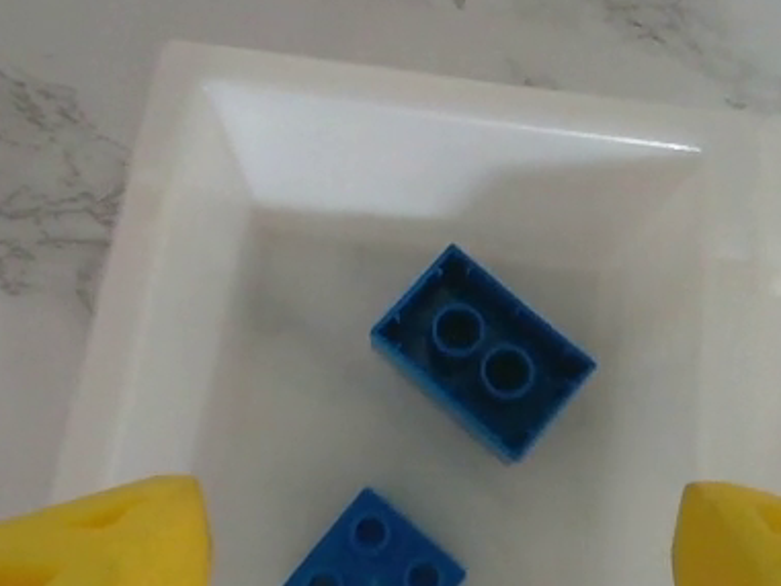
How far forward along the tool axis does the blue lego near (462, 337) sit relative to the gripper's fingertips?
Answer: 3.9 inches more.
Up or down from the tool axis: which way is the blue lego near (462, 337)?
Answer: Move down.
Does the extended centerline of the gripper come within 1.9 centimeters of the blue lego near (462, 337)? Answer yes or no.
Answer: No.
